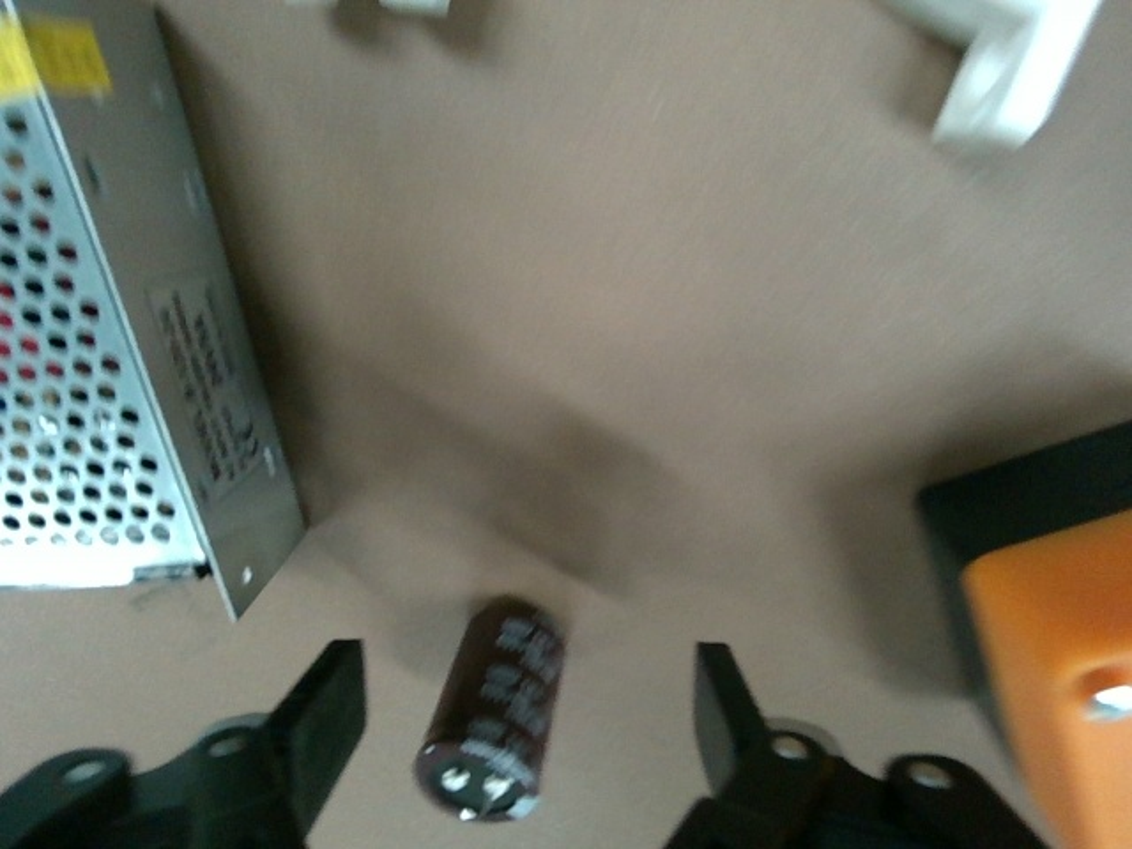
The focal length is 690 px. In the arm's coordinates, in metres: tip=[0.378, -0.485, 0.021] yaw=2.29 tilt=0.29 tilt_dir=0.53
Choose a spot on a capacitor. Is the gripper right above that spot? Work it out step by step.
Capacitor: at (481, 756)
Going straight down, the gripper lands at: (528, 691)
Offset right in the image: about -0.006 m
Offset up in the image: about 0.007 m (measured parallel to the ground, though from here the point appears below the landing spot)
Image right, in the arm's axes = (cos(yaw), sin(yaw)) = (cos(2.29), sin(2.29)) = (-0.659, 0.752)
Image up, in the arm's axes = (-sin(yaw), cos(yaw)) = (-0.752, -0.659)
Move = offset right * image right + offset up * image up = -0.006 * (-0.659, 0.752) + 0.007 * (-0.752, -0.659) = (-0.001, -0.009) m
Target = tip + move = (0.378, -0.485) + (-0.001, -0.009) = (0.377, -0.494) m
Distance to move = sqrt((-0.001)^2 + (-0.009)^2) = 0.009 m
Lined up (within 0.02 m)? 0.009 < 0.02, so yes
